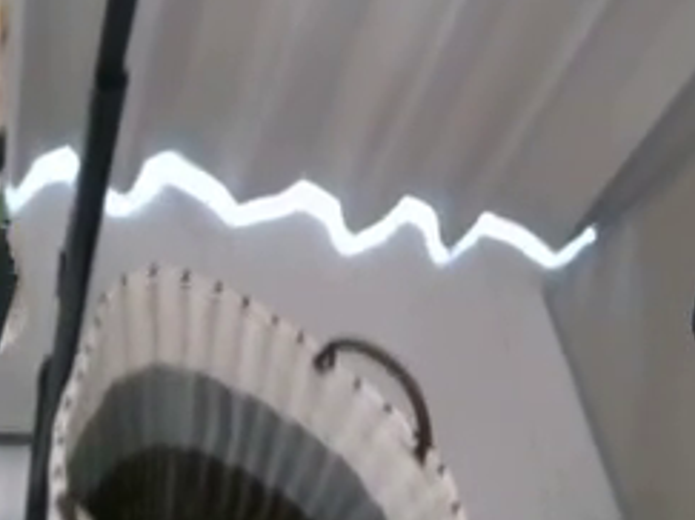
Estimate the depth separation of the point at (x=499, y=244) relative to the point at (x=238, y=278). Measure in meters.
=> The point at (x=499, y=244) is farther by 0.24 metres.
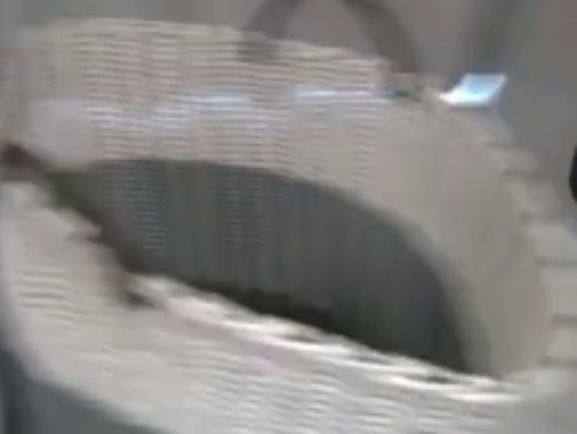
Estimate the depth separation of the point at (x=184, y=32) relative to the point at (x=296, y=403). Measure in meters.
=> The point at (x=184, y=32) is farther by 0.26 metres.
